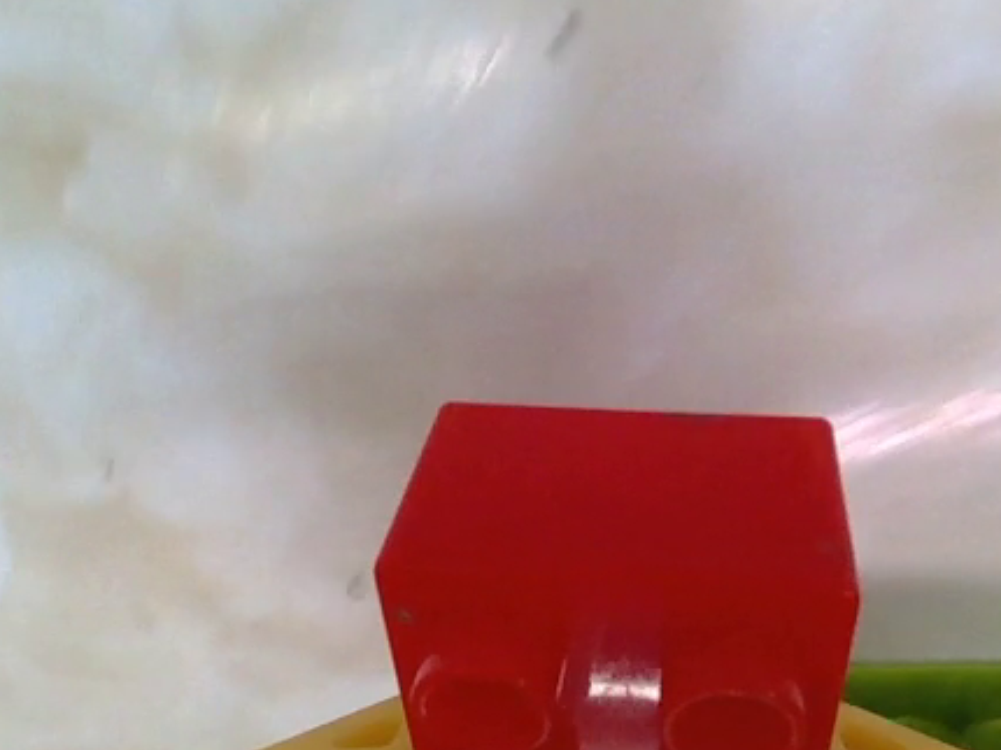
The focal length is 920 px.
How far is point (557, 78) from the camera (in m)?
0.101
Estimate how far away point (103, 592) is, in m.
0.132
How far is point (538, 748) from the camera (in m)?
0.068
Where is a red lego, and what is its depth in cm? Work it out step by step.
Location: (618, 592)
Opposite edges: (401, 685), (841, 685)
Apparent size = 841 - 401 = 440 px
Physical size ≈ 3.1 cm
Distance = focal length · physical size / apparent size = 920 · 3.1 / 440 = 6.5 cm
